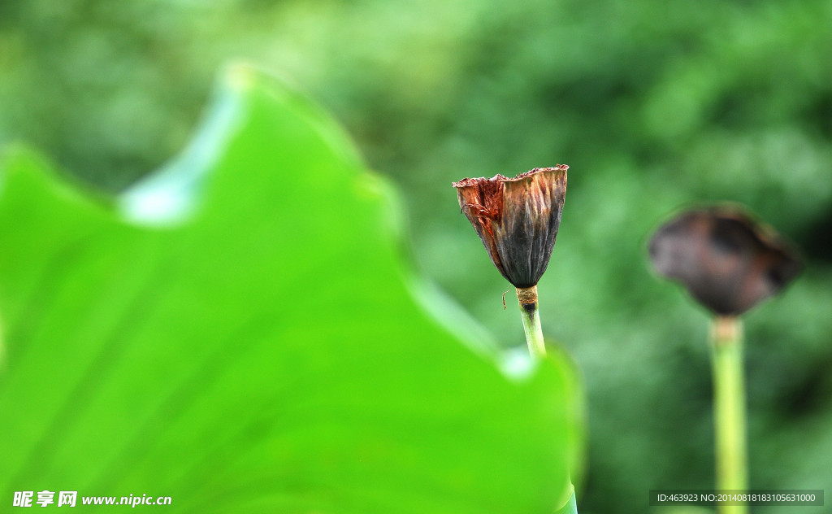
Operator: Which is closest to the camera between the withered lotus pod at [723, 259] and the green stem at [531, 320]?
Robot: green stem
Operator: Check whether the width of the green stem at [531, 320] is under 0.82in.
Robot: Yes
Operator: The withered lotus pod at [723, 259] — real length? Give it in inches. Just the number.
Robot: 4.5
